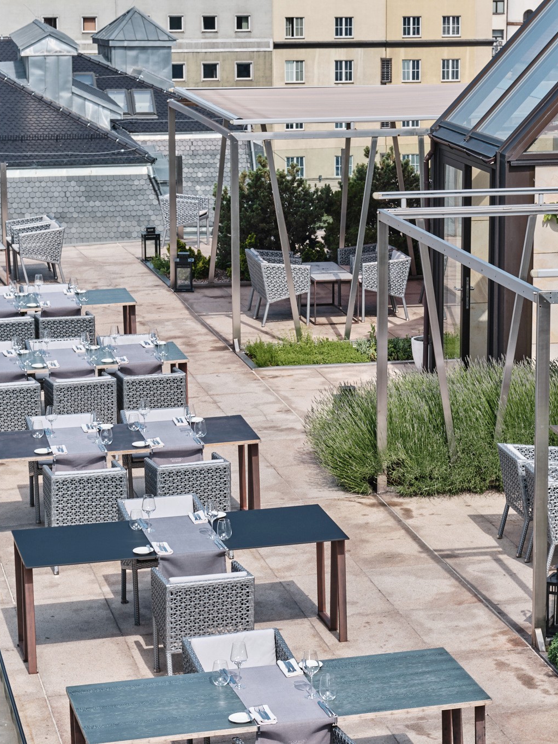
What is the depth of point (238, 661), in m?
7.143
